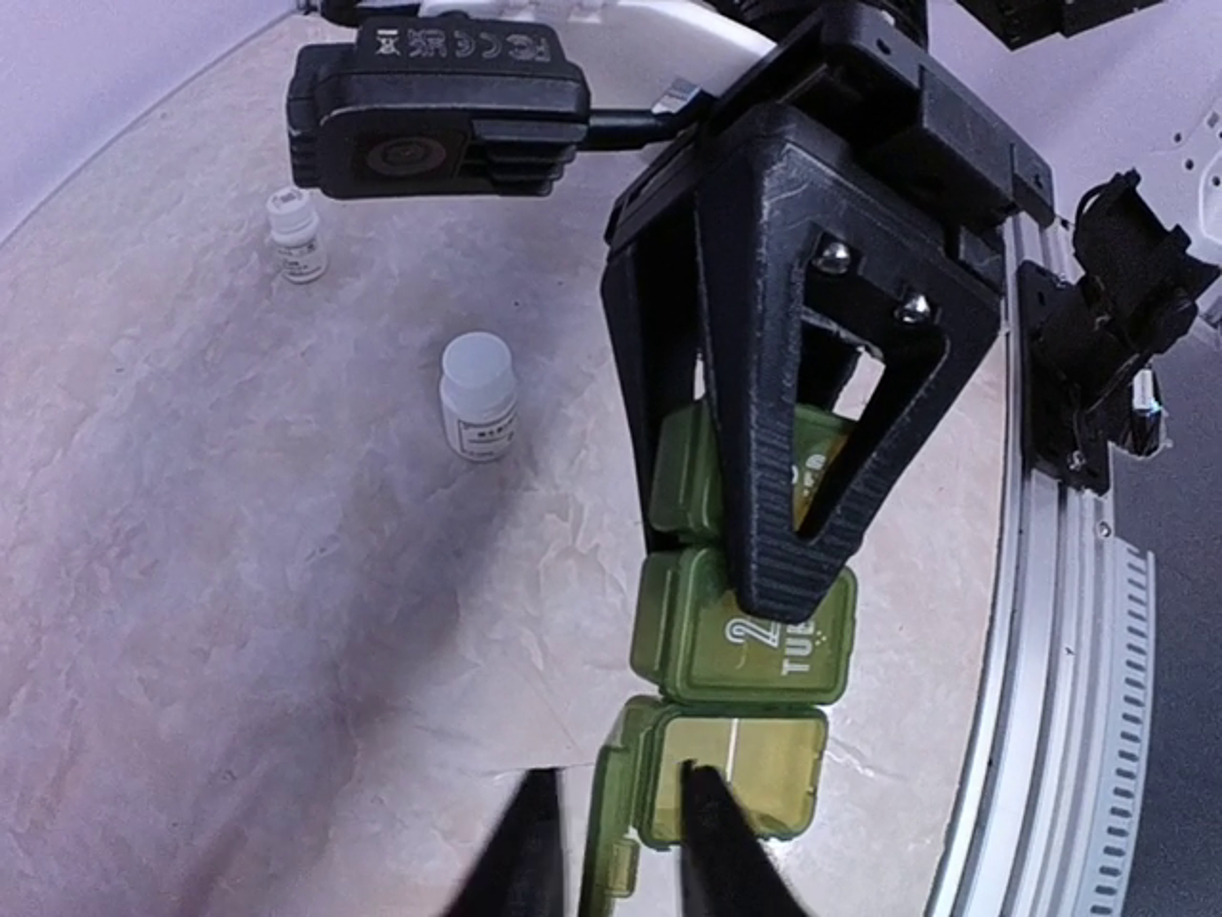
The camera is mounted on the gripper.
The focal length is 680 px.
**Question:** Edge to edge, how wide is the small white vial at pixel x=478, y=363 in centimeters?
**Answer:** 3.1 cm

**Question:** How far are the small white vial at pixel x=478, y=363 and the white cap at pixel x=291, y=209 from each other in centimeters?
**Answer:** 15.9 cm

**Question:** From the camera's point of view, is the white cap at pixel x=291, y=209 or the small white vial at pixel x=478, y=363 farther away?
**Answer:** the white cap

